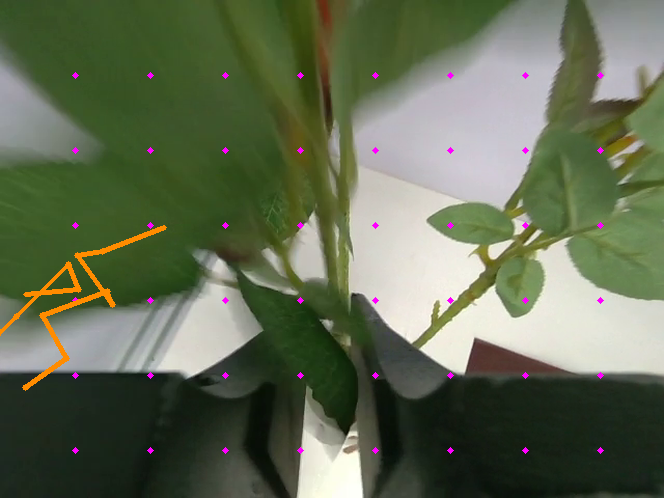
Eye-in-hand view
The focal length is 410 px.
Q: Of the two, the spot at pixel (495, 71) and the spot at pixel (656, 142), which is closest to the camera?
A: the spot at pixel (656, 142)
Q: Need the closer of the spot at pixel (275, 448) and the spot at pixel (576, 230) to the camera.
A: the spot at pixel (275, 448)
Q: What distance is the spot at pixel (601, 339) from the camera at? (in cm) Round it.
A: 51 cm
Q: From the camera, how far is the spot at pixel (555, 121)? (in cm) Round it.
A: 13 cm
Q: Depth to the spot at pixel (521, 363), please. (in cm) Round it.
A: 49 cm
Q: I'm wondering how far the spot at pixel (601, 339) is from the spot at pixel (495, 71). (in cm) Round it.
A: 36 cm
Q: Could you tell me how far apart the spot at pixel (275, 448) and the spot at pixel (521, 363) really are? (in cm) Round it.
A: 48 cm
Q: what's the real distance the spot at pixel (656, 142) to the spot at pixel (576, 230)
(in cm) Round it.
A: 4 cm
